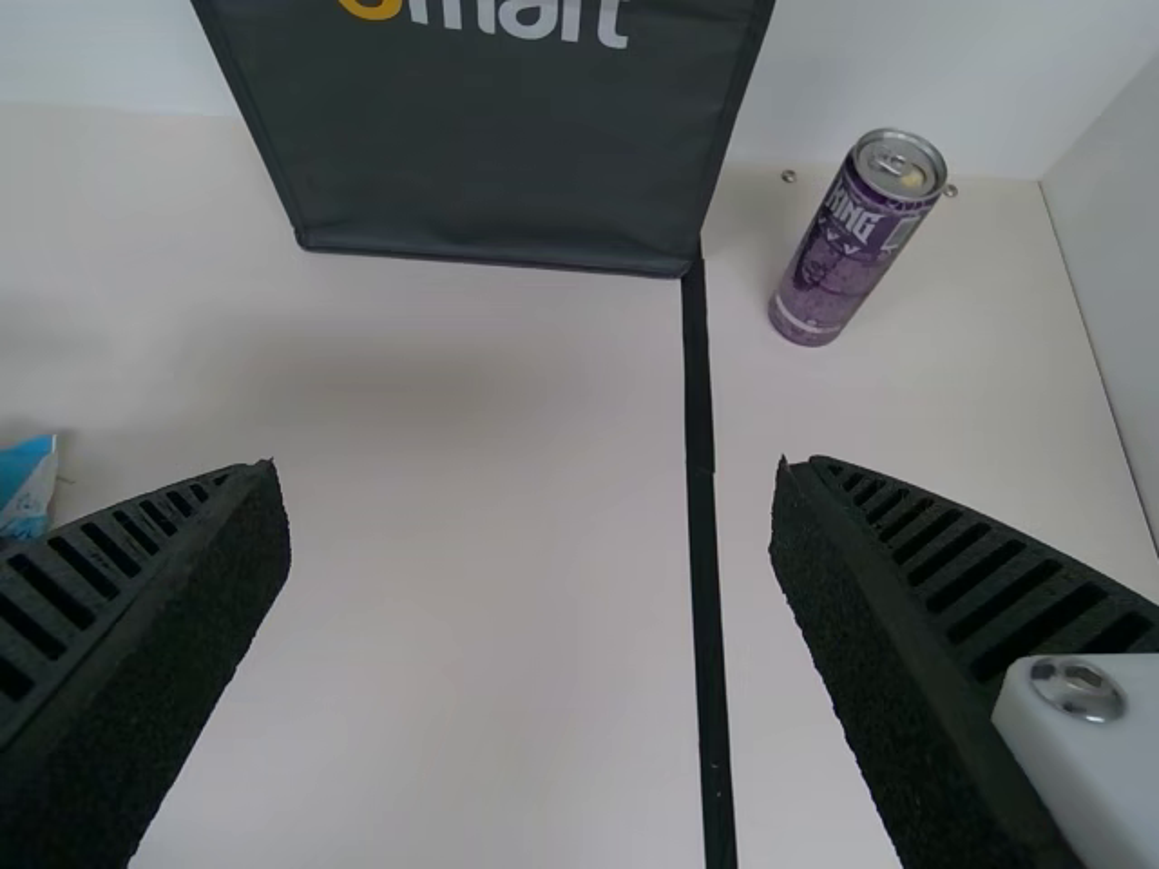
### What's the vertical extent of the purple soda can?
about 14.2 cm

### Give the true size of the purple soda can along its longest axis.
about 15.2 cm

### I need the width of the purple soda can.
about 5.6 cm

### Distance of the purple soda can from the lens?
about 40.5 cm

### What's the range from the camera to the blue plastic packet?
about 42.4 cm

